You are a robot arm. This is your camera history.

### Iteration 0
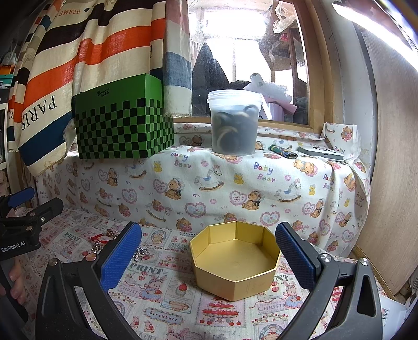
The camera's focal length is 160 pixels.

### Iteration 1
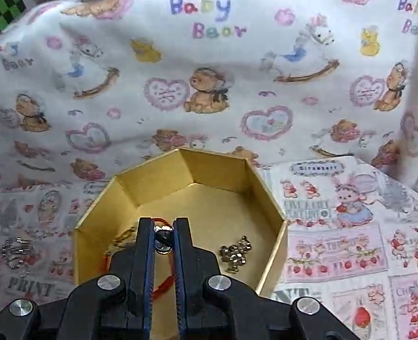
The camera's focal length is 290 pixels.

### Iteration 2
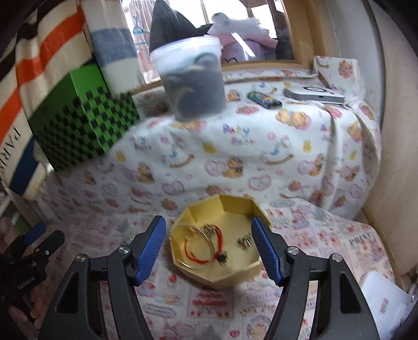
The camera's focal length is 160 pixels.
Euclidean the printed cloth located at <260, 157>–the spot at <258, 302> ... 177 mm
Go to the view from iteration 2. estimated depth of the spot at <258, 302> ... 129 mm
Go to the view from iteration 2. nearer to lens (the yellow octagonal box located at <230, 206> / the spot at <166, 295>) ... the spot at <166, 295>
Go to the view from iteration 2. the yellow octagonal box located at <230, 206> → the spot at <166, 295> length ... 156 mm
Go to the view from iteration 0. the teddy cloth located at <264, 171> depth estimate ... 232 mm
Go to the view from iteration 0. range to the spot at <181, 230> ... 285 mm
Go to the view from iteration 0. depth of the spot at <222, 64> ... 409 mm
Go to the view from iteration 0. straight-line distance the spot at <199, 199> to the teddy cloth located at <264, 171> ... 114 mm
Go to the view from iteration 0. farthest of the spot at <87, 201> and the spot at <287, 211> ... the spot at <87, 201>
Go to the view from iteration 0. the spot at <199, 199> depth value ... 264 mm
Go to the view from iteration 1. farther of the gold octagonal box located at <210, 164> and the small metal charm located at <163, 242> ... the gold octagonal box
